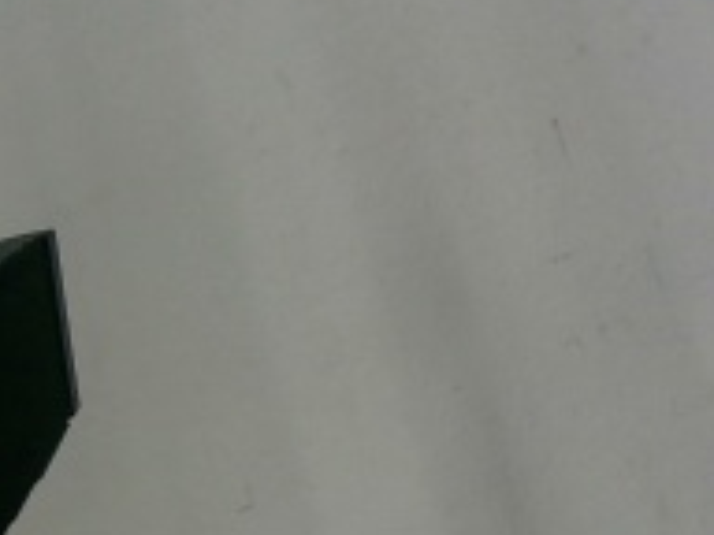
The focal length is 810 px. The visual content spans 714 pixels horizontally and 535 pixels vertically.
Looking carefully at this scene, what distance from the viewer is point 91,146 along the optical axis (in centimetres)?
27.6

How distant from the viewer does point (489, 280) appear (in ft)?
0.876

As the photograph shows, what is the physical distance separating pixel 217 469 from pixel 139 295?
63 millimetres

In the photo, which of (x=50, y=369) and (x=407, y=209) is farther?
(x=407, y=209)

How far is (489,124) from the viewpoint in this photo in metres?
0.270

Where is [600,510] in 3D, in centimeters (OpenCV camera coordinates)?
(7.7, 7.7, 26.2)

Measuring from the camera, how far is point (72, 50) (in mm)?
278

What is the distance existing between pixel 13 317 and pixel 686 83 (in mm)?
243

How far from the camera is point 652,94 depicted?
26.8 centimetres

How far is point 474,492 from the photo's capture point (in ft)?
0.866

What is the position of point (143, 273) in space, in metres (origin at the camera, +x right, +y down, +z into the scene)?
(-0.072, 0.002, 0.273)

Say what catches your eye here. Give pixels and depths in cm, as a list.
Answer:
- white sheet (470,135): 27.0 cm

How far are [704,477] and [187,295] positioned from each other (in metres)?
0.177

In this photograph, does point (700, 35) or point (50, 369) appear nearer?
point (50, 369)

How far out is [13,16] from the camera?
11.00 inches

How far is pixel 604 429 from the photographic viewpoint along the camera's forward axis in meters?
0.263

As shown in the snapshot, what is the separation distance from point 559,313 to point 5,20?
0.710 feet
